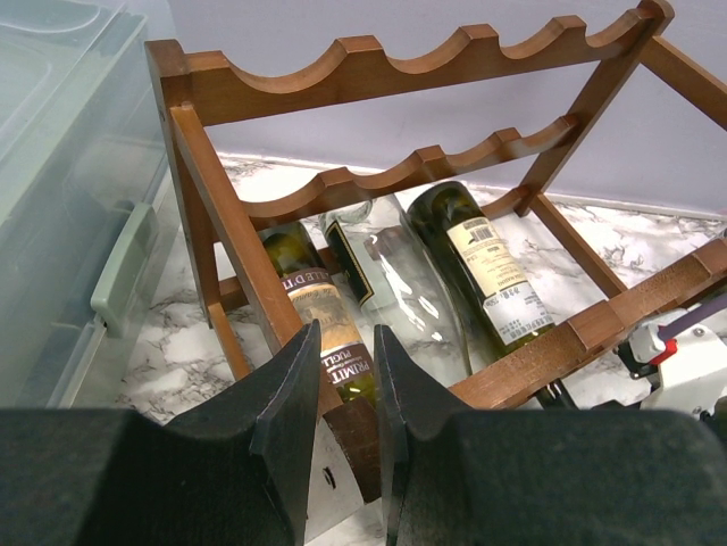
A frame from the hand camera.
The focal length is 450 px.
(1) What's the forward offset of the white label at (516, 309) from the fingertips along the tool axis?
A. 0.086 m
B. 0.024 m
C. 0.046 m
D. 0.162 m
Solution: D
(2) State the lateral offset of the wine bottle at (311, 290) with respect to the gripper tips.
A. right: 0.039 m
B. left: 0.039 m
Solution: B
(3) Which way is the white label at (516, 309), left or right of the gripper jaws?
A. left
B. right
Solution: B
